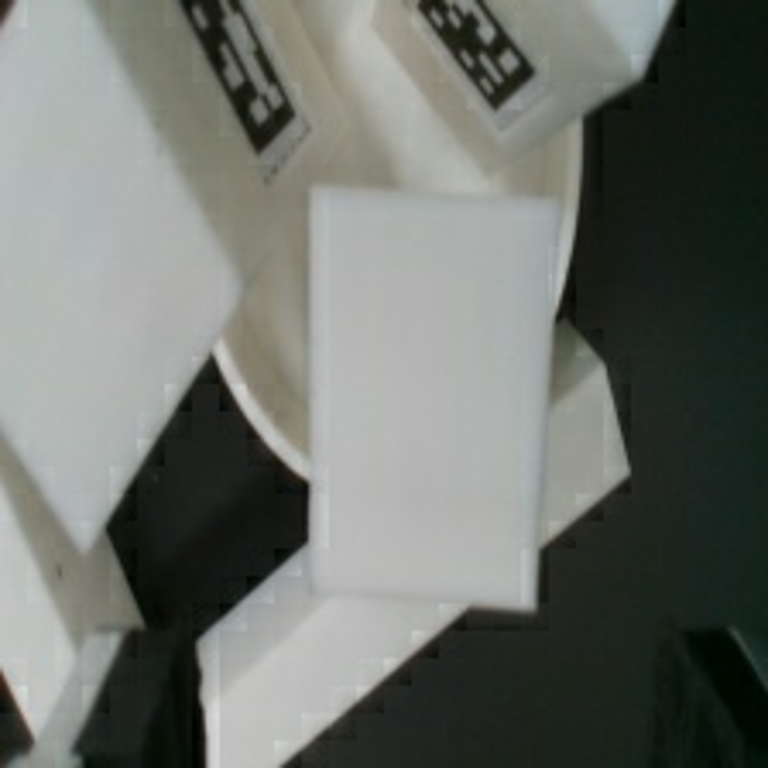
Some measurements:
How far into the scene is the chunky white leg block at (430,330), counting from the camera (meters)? Around 0.077 m
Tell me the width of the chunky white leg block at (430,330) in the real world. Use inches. Around 1.3 in
